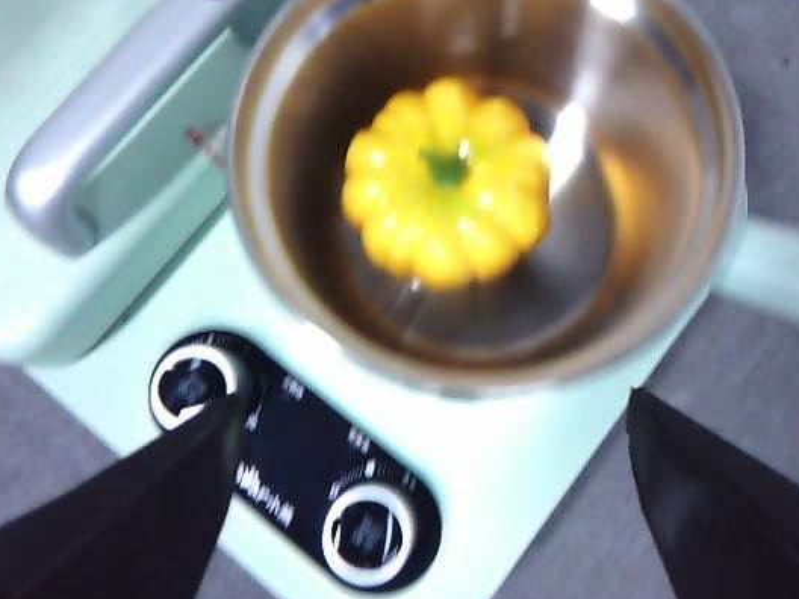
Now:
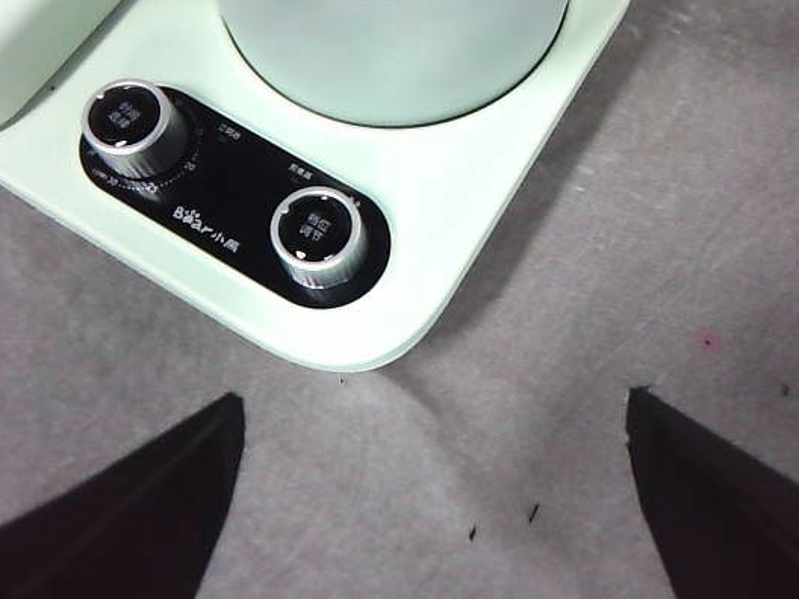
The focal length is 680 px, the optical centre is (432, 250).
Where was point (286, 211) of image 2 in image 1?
[340, 516]
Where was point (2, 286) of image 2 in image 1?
[74, 465]
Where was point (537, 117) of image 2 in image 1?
[606, 406]
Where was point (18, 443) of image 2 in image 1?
out of view
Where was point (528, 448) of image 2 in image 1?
out of view
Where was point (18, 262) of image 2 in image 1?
[90, 442]
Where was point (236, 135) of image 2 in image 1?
[299, 393]
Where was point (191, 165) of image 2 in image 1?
[253, 423]
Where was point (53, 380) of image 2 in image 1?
hidden
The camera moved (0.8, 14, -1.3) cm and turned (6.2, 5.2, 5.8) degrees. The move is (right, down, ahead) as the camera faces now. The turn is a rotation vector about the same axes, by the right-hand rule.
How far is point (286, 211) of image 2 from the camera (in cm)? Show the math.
Same point in image 1: (340, 516)
Lens distortion: small
With the camera's turn undone = (340, 516) rotated by (-6.2, -5.2, -5.8) degrees = (303, 622)
Shift in y = 622 − 211 = 411 px
Pixels from centre = 622 − 250 = 372 px
Depth = (focal length × move down − pixels from centre × move ahead) / shift = (680 × 14 − 372 × (-1.3)) / 411 = (9520 − (-483.6)) / 411 = 10003.6 / 411 = 24.3 cm
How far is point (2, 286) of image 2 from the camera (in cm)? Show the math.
Same point in image 1: (74, 465)
Lens distortion: small
With the camera's turn undone = (74, 465) rotated by (-6.2, -5.2, -5.8) degrees = (2, 606)
Shift in y = 606 − 286 = 320 px
Pixels from centre = 606 − 250 = 356 px
Depth = (focal length × move down − pixels from centre × move ahead) / shift = (680 × 14 − 356 × (-1.3)) / 320 = (9520 − (-462.8)) / 320 = 9982.8 / 320 = 31.2 cm
